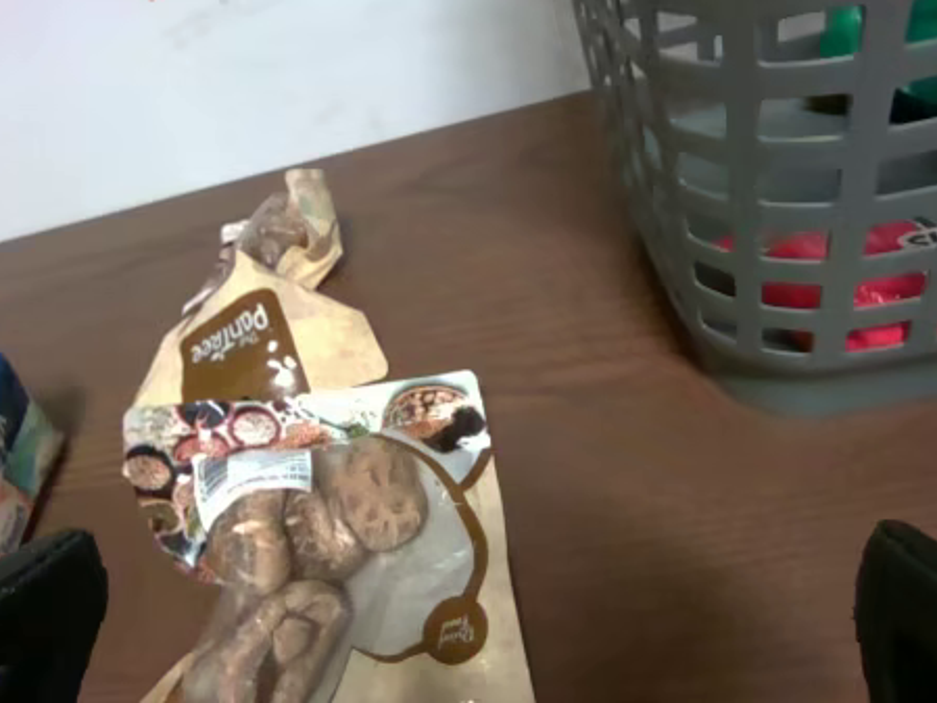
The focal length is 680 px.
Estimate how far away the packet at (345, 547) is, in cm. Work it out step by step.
Actual span ~ 12.7 cm
Opposite edges: (180, 560), (504, 535)
Apparent span = sqrt((504 - 180)**2 + (560 - 535)**2) = 325 px
Depth = focal length * actual span / apparent span = 680 * 12.7 / 325 = 26.6 cm
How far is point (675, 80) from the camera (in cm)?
19.5
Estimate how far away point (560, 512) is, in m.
0.279
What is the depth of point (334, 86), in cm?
59.0
